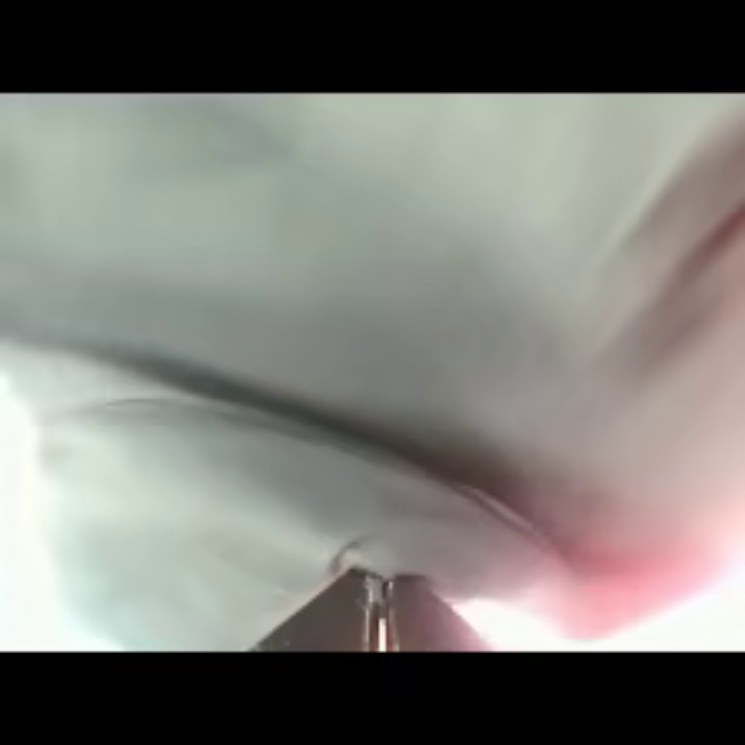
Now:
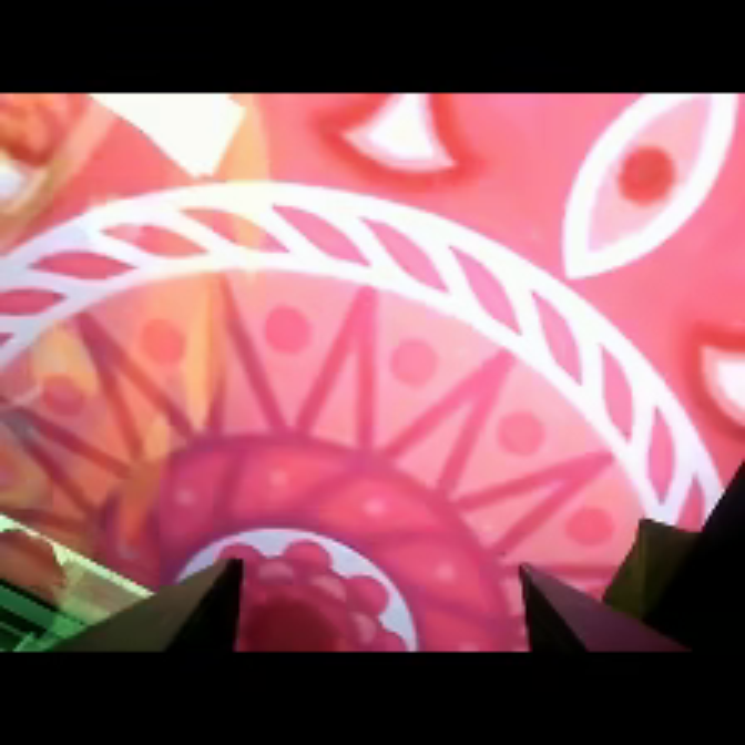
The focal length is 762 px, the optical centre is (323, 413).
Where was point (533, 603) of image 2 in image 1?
on the gripper
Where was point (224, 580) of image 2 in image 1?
on the gripper
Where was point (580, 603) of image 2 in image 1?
on the gripper
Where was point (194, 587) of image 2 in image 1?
on the gripper
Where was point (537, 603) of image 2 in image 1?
on the gripper
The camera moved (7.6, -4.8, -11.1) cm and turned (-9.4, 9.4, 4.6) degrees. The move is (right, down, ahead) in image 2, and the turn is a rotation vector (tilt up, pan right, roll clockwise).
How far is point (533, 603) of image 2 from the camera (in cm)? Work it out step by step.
Match in image 1: it moves with the camera, so can't triangulate
Depth by eye ≈ 15.0 cm
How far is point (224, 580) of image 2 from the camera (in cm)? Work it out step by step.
Match in image 1: it moves with the camera, so can't triangulate
Depth by eye ≈ 15.3 cm
